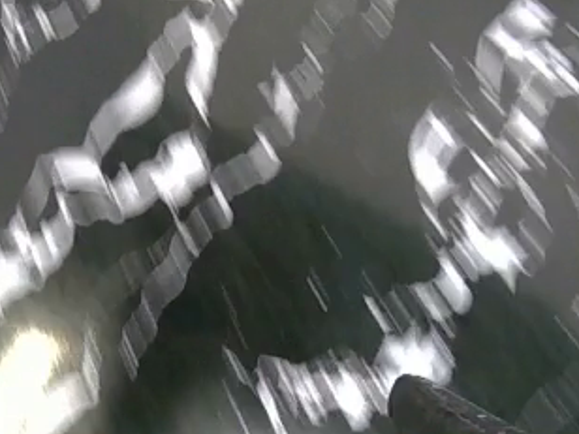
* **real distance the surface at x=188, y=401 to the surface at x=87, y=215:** 7 cm.
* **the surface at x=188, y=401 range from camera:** 24 cm.
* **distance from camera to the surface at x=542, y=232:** 27 cm.
